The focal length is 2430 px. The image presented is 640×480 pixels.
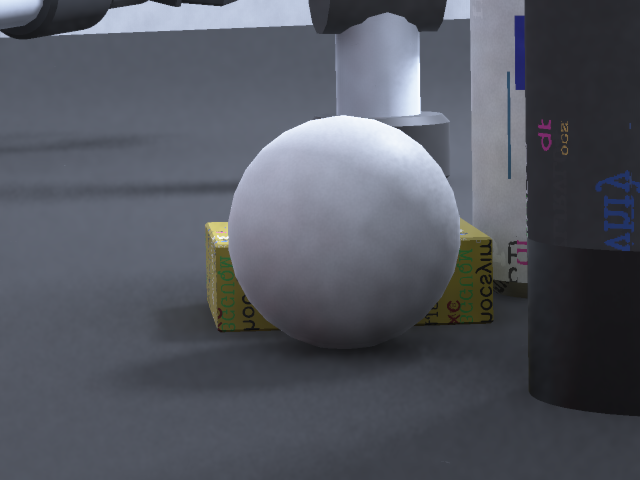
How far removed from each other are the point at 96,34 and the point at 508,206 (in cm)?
386.5

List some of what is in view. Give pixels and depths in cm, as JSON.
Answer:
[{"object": "ball", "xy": [344, 232], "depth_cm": 66.3}]

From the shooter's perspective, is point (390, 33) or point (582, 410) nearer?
point (582, 410)

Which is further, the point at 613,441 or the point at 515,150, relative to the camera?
the point at 515,150

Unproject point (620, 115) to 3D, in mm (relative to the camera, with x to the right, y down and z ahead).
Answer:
(72, -30, 579)

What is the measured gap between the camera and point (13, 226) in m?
1.06

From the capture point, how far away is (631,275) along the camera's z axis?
582 mm

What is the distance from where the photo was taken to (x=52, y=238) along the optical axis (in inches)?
39.78

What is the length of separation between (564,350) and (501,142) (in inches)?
8.04

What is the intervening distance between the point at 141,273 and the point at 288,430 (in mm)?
317

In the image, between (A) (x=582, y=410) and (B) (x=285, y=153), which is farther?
(B) (x=285, y=153)

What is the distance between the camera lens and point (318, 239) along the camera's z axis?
0.66 metres

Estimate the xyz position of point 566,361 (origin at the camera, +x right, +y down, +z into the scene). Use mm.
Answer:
(60, 30, 596)

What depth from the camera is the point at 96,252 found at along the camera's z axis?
3.136 ft

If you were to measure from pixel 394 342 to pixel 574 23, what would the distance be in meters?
0.15

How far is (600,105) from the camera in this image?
0.58 m

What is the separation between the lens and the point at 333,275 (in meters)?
0.67

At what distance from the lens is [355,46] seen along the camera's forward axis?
122.2 centimetres
